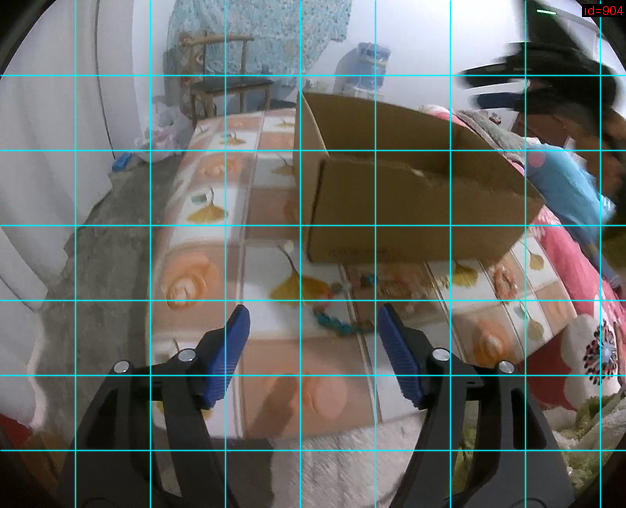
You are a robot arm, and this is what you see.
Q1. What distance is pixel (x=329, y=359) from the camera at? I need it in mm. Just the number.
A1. 171

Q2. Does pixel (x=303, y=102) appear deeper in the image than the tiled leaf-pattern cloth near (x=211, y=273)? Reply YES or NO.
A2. YES

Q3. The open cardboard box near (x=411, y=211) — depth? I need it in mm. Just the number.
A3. 187

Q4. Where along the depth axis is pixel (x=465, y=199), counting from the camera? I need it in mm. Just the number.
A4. 181

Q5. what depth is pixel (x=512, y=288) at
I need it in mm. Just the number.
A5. 240

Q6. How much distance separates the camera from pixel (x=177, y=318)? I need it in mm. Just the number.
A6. 172

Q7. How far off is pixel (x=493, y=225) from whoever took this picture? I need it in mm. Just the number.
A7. 215

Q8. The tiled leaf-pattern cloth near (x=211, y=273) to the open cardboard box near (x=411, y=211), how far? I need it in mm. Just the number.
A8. 184

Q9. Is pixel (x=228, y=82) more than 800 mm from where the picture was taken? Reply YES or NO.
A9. YES

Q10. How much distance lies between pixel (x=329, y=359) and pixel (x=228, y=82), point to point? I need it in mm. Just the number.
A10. 1376

